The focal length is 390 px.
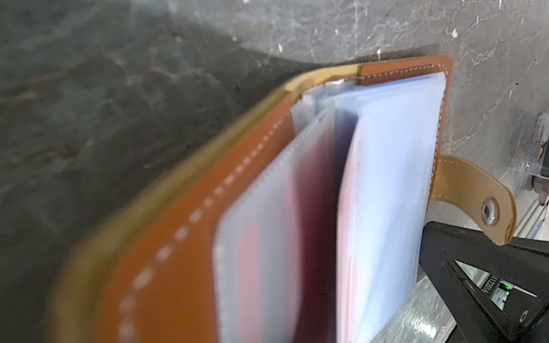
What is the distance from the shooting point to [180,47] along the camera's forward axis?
75 millimetres

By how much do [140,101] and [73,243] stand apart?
0.024 meters

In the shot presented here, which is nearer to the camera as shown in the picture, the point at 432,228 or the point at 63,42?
the point at 63,42

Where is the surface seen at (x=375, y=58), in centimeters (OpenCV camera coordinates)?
(3.3, -3.4, 11.9)

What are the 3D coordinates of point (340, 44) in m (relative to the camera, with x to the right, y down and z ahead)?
(0.019, -0.033, 0.106)

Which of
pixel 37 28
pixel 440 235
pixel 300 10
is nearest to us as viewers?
pixel 37 28

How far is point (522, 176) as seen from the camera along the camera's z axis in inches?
13.63

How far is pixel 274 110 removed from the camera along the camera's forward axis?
9.0 cm

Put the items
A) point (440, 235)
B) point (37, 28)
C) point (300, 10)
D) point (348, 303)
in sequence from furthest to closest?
1. point (440, 235)
2. point (348, 303)
3. point (300, 10)
4. point (37, 28)

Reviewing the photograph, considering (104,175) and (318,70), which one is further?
(318,70)

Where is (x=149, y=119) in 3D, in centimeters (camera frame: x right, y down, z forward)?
(-2.1, -0.9, 7.4)

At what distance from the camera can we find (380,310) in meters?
0.155

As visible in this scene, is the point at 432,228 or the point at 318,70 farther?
the point at 432,228

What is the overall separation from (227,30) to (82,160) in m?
0.035

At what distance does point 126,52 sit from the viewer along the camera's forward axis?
0.069m

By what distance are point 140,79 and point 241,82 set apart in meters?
0.022

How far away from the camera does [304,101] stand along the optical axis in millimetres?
96

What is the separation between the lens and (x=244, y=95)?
0.288 ft

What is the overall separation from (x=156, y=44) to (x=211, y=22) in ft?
0.039

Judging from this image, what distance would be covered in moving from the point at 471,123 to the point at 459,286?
0.285ft

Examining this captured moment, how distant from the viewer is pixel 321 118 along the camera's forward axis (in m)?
0.099

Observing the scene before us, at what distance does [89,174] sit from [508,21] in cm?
22.7

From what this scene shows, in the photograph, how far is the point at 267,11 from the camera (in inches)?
3.38
